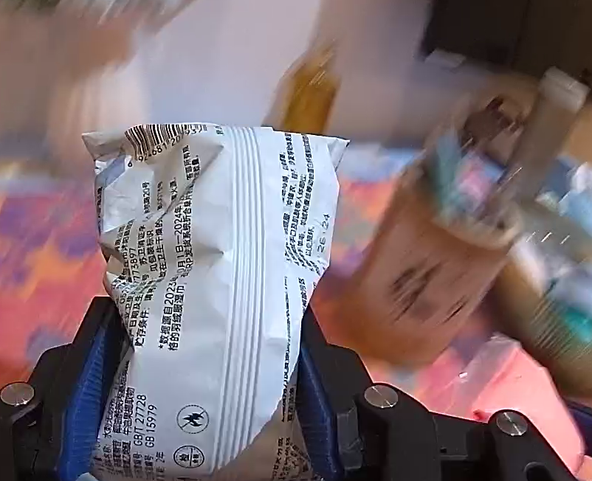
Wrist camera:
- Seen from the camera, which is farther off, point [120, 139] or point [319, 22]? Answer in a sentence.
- Of the pair point [120, 139] and point [319, 22], the one farther out is point [319, 22].
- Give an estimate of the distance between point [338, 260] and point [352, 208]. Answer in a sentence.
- As the crow flies, point [338, 260] to point [352, 208] is 9 centimetres.
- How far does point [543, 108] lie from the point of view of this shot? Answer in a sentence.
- Point [543, 108] appears at a camera distance of 56 centimetres.
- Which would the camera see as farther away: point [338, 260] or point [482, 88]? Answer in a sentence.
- Of point [338, 260] and point [482, 88], the more distant from the viewpoint is point [482, 88].
